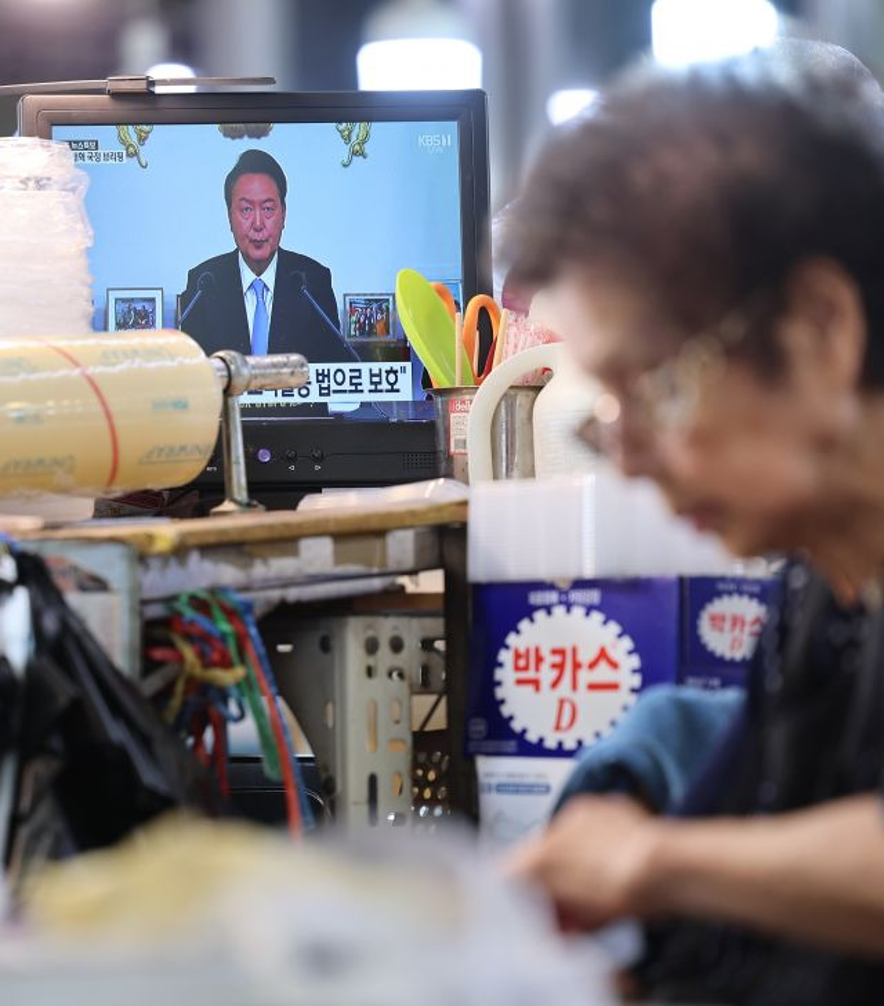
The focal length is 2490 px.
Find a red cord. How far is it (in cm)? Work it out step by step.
Position in the image: (274, 723)
Endpoints: (224, 604), (299, 836)
Apparent span = √((299 - 224)² + (836 - 604)²) = 244 px
Actual span ≈ 18.0 cm
Distance from the camera = focal length × actual span / apparent span = 2490 × 18.0 / 244 = 183.7 cm
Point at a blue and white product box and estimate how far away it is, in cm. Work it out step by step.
Position in the image: (564, 661)
Endpoints: (467, 716), (677, 600)
Apparent span = √((677 - 467)² + (716 - 600)²) = 240 px
Actual span ≈ 19.5 cm
Distance from the camera = focal length × actual span / apparent span = 2490 × 19.5 / 240 = 202.3 cm
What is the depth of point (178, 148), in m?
2.85
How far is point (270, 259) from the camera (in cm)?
284.2
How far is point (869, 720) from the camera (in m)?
1.37
